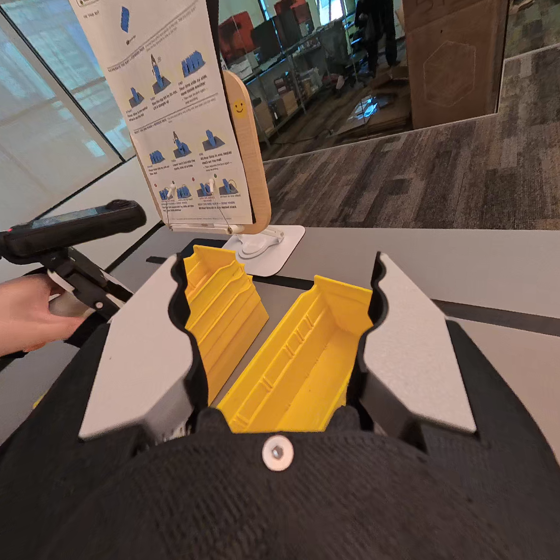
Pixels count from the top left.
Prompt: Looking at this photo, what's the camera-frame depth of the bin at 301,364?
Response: 35.3 centimetres.

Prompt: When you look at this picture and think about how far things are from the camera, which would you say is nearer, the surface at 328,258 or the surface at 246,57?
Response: The surface at 328,258.

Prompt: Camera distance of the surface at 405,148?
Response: 215.1 centimetres.

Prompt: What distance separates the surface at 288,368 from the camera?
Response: 33.2 centimetres.

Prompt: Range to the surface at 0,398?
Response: 63.6 centimetres.

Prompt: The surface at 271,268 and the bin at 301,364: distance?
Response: 25.4 centimetres.

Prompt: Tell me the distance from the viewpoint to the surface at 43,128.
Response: 237.2 centimetres.

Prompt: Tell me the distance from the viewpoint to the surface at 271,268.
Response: 56.2 centimetres.

